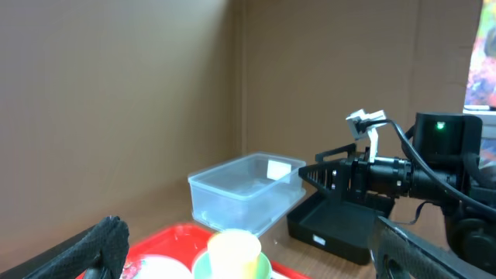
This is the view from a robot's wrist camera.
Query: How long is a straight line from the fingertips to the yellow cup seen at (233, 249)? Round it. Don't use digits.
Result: eleven inches
